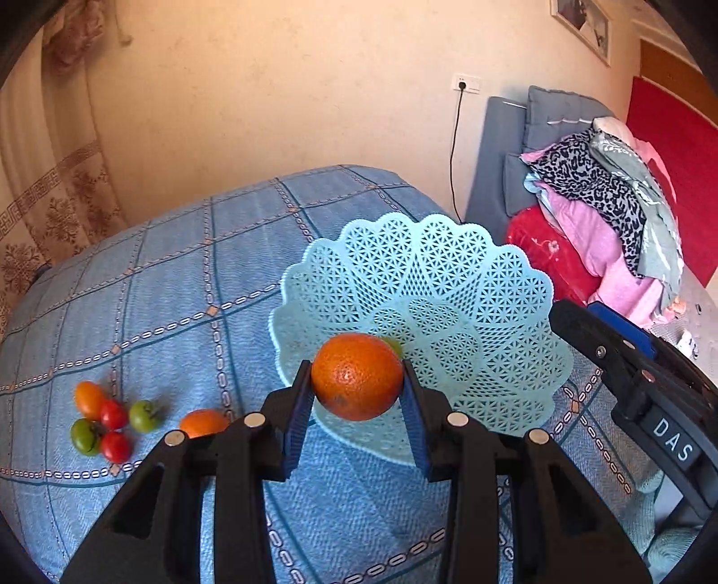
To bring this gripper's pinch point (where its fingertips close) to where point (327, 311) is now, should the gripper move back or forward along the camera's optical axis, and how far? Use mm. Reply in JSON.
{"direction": "forward", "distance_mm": 96}

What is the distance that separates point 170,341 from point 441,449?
0.838 feet

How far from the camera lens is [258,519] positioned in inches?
1.63

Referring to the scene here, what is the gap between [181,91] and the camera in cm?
59.4

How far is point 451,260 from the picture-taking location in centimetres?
25.1

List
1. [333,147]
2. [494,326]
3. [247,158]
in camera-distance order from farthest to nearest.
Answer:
[333,147], [247,158], [494,326]

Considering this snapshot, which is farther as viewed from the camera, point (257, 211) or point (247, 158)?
point (247, 158)

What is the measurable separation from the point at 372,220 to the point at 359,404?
27.5 cm

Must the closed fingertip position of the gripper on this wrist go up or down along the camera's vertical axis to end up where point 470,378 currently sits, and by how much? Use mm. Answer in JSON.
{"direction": "down", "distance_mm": 28}

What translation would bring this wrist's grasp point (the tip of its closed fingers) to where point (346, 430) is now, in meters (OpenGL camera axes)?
(-0.005, -0.034, -0.001)

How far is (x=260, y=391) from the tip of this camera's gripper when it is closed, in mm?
106

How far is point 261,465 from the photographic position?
60 mm

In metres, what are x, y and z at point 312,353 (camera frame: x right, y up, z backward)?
(-0.031, -0.040, -0.190)

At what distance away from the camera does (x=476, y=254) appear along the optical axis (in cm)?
23.9

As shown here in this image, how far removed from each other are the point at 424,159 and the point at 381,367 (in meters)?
1.31

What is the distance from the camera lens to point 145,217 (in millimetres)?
828

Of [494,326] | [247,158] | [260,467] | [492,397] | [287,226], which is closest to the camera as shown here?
[260,467]

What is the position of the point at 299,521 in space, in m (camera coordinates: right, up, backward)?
(-0.037, -0.145, -0.132)

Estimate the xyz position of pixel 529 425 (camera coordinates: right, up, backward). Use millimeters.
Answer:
(96, -71, -118)

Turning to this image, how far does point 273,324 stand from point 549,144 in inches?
61.45

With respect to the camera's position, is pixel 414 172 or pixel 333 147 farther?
pixel 414 172

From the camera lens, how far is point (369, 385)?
0.10 meters

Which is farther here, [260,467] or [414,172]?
[414,172]

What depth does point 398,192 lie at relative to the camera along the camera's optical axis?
1.296ft

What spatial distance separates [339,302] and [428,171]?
4.046ft

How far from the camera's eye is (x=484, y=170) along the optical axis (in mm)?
1259

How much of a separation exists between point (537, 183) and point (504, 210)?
0.25 m
